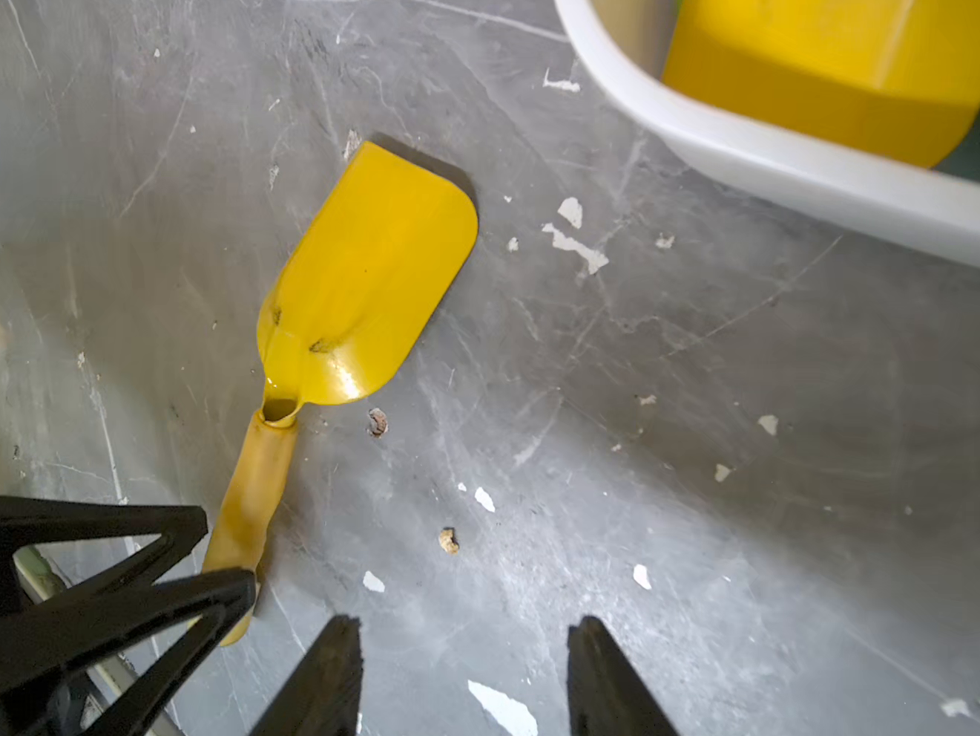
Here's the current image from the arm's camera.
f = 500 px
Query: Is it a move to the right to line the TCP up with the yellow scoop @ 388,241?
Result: No.
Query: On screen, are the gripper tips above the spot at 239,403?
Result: No.
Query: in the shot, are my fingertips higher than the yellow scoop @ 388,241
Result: No.
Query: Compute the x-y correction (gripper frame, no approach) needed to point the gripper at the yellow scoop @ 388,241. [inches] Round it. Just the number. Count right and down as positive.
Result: (-1, -2)
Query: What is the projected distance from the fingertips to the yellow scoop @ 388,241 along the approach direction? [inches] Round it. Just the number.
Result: 4
